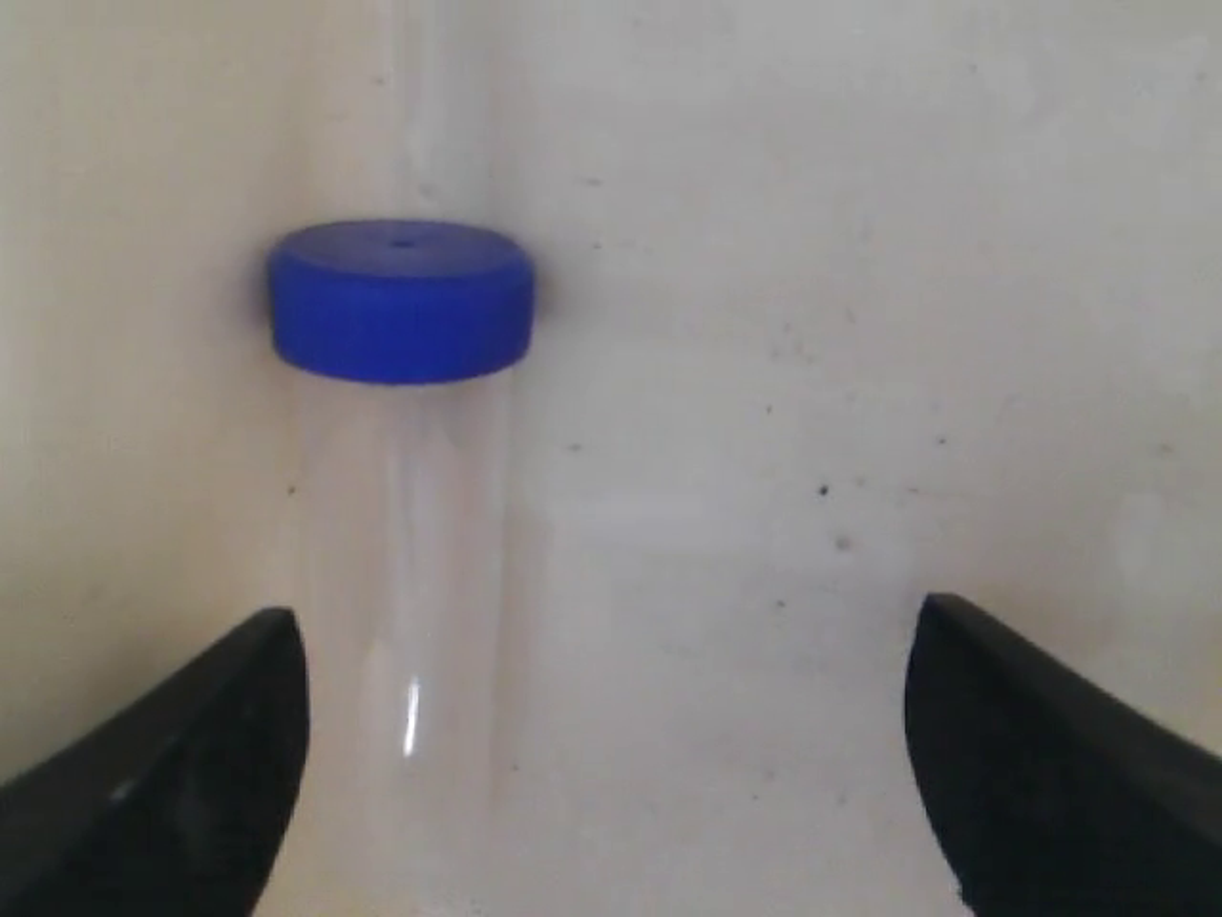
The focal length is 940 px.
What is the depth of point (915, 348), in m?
0.12
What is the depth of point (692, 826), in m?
0.16
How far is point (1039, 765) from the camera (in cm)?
9.1
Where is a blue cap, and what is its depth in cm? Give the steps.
Position in the image: (400, 302)
Edge pixels: (270, 302), (533, 302)
Size in the image = 533 - 270 = 263 px
Real size ~ 3.3 cm
Depth = focal length * real size / size in the image = 940 * 3.3 / 263 = 11.8 cm
